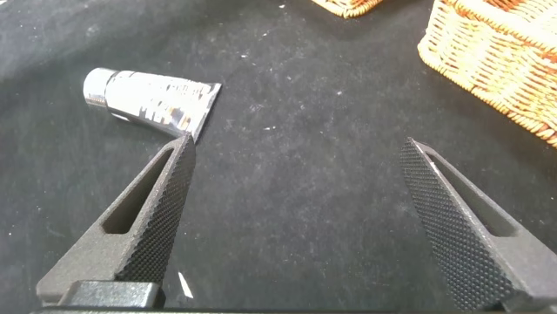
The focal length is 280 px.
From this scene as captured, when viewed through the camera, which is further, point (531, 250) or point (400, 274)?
point (400, 274)

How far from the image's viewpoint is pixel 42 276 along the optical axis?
0.818ft

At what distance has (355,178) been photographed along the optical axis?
224 mm

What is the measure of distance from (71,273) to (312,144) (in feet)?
0.657

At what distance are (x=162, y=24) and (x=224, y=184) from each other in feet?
0.892

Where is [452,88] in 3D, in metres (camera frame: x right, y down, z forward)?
(0.151, -0.061, 0.240)

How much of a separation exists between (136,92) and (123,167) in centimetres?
7.6

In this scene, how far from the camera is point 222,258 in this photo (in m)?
0.220

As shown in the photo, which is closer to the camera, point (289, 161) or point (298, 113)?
point (289, 161)

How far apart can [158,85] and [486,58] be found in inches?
11.31

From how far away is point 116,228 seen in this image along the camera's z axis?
0.278ft

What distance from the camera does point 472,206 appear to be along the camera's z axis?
8.8cm

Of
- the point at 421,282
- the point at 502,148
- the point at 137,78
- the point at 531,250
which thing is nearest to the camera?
the point at 531,250

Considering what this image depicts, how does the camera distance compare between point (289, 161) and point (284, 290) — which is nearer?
point (284, 290)

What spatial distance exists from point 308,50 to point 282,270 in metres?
0.220

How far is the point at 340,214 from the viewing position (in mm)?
214

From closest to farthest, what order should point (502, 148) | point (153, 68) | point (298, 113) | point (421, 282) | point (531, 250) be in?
point (531, 250) < point (421, 282) < point (502, 148) < point (298, 113) < point (153, 68)

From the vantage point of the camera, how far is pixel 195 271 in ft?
0.724

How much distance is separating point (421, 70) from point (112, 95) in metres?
0.297

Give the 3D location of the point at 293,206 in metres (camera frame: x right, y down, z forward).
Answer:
(0.014, 0.037, 0.226)

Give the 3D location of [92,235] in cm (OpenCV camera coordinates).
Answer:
(-5.2, 2.1, 7.9)

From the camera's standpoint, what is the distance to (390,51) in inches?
10.78

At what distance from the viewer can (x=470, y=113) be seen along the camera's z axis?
22.6 centimetres
